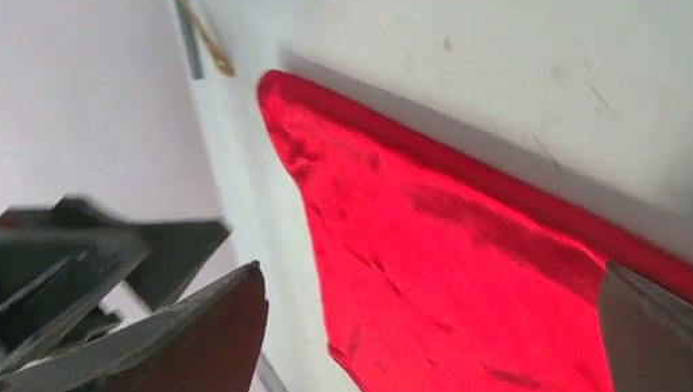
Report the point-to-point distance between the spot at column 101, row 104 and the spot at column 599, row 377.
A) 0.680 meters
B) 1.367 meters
A
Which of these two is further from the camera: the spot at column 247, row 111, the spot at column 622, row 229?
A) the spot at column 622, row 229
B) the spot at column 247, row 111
B
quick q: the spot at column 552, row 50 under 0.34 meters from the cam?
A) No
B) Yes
B
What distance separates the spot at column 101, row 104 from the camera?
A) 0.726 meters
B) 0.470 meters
A
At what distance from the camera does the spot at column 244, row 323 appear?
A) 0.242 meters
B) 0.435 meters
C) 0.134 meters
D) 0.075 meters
C
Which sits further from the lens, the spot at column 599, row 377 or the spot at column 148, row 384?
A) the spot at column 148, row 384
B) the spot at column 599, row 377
B
